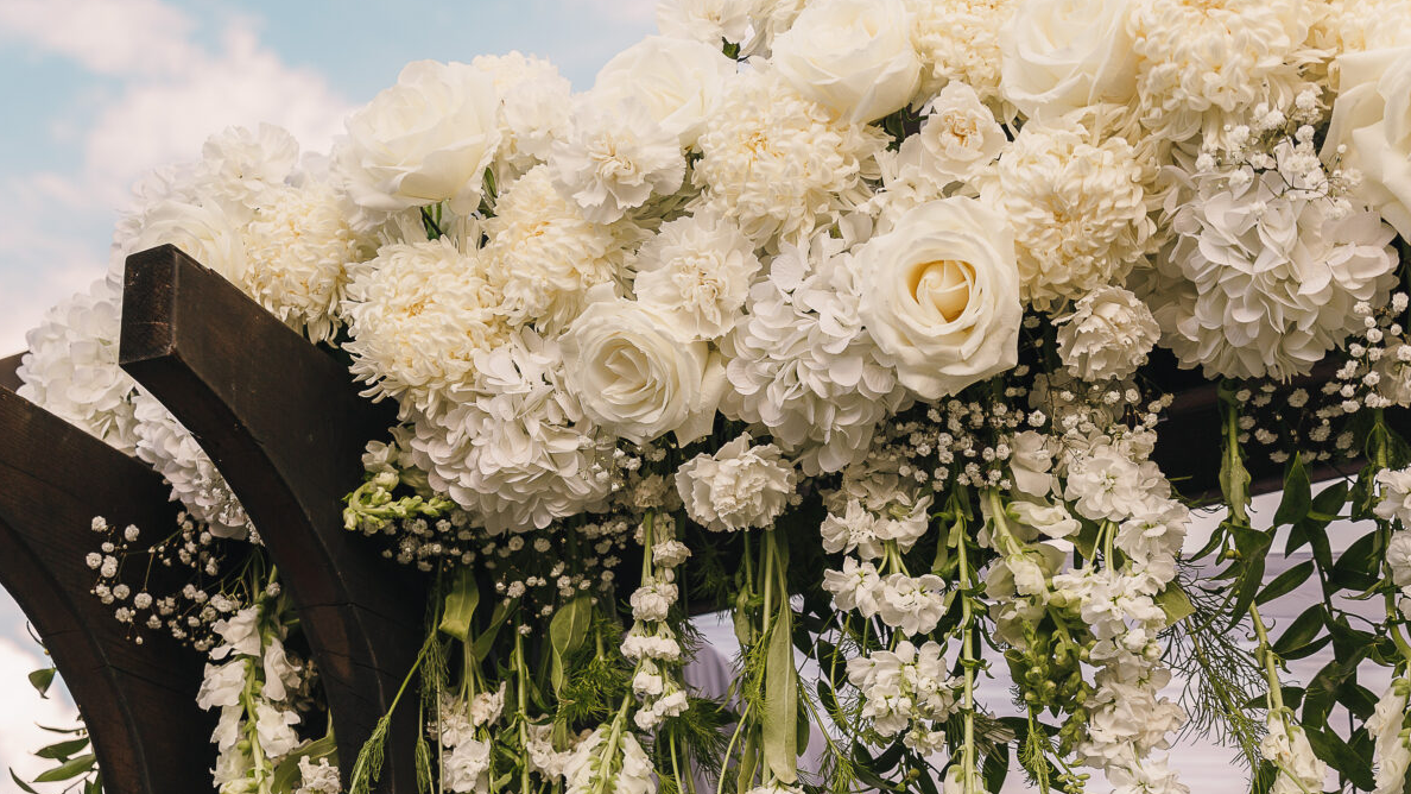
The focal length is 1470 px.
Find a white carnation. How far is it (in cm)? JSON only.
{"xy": [784, 158], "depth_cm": 65.0}
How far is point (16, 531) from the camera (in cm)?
76.4
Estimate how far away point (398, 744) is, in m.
0.754
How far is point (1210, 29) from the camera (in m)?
0.571
